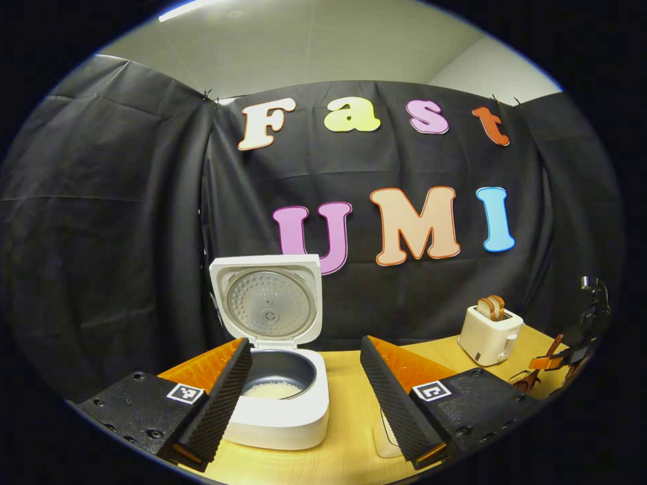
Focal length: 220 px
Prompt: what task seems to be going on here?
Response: a gripper seems to be working with an open rice cooker on a table.

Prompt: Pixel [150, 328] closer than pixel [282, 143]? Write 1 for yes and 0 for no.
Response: 1

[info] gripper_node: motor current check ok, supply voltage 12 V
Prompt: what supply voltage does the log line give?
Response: 12 V

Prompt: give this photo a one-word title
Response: kitchenware

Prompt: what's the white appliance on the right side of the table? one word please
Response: toaster

